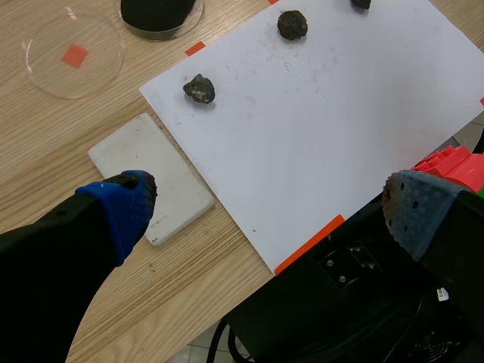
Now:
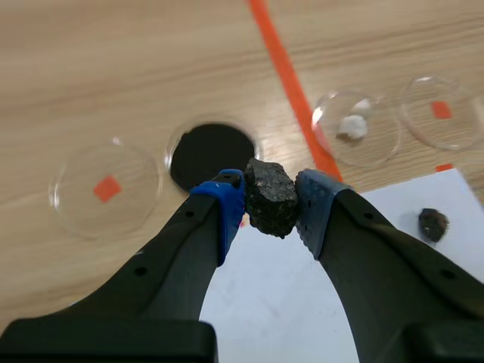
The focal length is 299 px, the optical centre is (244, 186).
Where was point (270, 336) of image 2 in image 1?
[255, 116]
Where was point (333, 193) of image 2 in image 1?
on the gripper
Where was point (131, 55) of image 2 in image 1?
out of view
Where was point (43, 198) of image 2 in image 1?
[23, 80]
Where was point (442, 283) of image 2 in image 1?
on the gripper
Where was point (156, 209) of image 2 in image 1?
[126, 57]
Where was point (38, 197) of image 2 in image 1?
[16, 81]
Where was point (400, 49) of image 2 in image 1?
out of view
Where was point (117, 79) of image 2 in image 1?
out of view
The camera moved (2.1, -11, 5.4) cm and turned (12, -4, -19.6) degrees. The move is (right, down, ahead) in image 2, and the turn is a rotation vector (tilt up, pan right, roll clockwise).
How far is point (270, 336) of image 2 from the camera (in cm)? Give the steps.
In image 1: (255, 116)
Lens distortion: small
Without the rotation = (255, 116) rotated by (-12, 4, 19.6) degrees = (287, 190)
Parallax in y = 190 − 336 = -146 px
Pixels from centre = 190 − 186 = 4 px
Depth = (focal length × move down − pixels from centre × move ahead) / parallax = (299 × (-11) − 4 × 5.4) / (-146) = (-3289 − 21.6) / (-146) = -3310.6 / (-146) = 22.7 cm
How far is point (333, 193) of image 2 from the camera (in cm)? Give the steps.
In image 1: it moves with the camera, so can't triangulate
Depth by eye ≈ 11.7 cm
